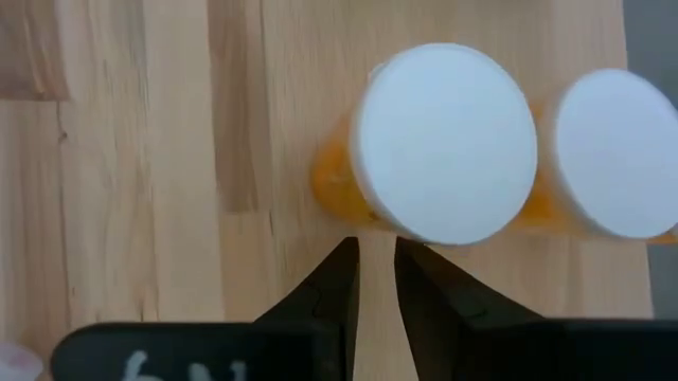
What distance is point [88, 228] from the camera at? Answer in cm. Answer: 23 centimeters.
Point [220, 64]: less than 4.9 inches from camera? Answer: no
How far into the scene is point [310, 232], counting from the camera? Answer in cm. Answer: Somewhere near 13 centimeters.
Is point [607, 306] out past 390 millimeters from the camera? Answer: no
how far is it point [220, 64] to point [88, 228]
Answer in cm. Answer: 15 centimeters or so.
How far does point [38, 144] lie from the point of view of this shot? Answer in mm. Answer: 227 millimeters or so.
